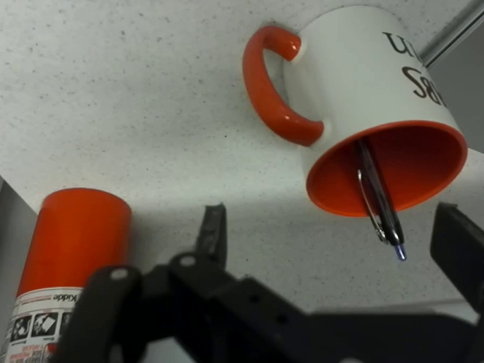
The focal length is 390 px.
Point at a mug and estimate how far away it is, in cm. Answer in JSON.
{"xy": [363, 69], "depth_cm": 19.6}
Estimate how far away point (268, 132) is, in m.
0.317
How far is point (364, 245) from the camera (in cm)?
41.3
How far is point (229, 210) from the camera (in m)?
0.410
